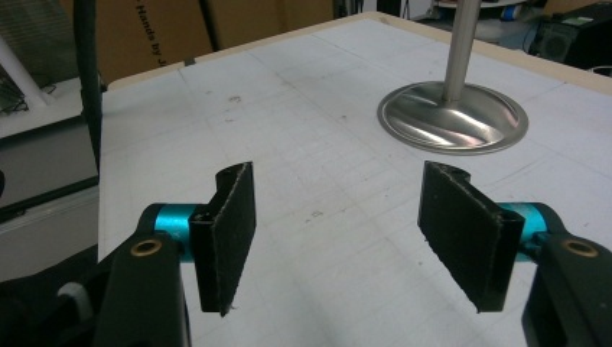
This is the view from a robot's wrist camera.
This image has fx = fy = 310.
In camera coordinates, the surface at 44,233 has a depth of 124.1cm.
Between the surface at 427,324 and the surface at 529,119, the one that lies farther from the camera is the surface at 529,119.
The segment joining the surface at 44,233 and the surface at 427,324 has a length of 154.7cm.
